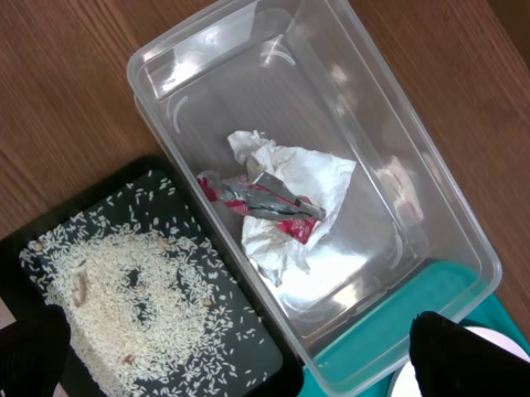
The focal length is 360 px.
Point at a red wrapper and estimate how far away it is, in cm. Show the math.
Location: (263, 202)
Endpoints: (252, 217), (271, 176)
Apparent span = √((271 − 252)² + (217 − 176)²) = 45 px
Real span ≈ 3.8 cm
Distance = focal length × real span / apparent span = 360 × 3.8 / 45 = 30.4 cm
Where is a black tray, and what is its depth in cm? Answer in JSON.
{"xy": [10, 255], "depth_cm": 34.2}
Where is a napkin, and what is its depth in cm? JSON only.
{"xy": [301, 176], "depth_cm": 35.8}
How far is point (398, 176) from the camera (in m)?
0.375
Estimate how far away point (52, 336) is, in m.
0.088
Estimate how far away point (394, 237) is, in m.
0.399
